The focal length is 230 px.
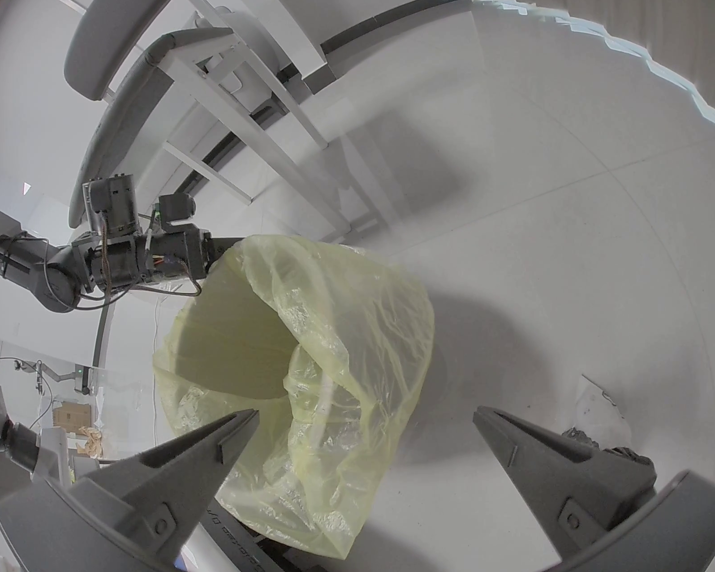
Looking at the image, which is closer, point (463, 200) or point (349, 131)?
point (463, 200)

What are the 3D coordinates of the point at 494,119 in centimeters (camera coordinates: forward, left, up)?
(40.0, -29.8, 37.0)

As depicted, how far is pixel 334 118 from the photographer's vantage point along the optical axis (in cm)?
70.9

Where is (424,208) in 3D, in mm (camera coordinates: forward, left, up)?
(409, -122, 143)

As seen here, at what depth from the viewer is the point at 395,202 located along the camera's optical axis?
0.446 m

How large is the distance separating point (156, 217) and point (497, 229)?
454 mm

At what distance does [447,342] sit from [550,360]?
144mm

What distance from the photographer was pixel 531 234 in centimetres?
29.9

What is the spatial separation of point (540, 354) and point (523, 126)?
1.469 feet

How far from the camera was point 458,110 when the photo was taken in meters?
0.457

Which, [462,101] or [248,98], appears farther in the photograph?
[248,98]

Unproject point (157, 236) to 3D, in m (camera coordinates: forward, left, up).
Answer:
(0.196, 0.210, 0.054)

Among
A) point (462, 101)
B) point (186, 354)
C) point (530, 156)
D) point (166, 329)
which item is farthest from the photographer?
point (166, 329)

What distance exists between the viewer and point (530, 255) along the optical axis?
0.292 m

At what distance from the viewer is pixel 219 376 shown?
0.787 ft

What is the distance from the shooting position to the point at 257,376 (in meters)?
0.272

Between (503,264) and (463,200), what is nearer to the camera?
(503,264)

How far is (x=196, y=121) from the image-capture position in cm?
83.3

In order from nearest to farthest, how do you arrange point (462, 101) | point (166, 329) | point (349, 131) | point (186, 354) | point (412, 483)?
point (186, 354) < point (412, 483) < point (462, 101) < point (349, 131) < point (166, 329)

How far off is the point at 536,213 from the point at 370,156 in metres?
0.396

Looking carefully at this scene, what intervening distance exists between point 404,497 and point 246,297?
0.355m

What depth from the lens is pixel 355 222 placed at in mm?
478

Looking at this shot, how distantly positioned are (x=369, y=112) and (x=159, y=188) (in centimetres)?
129.4
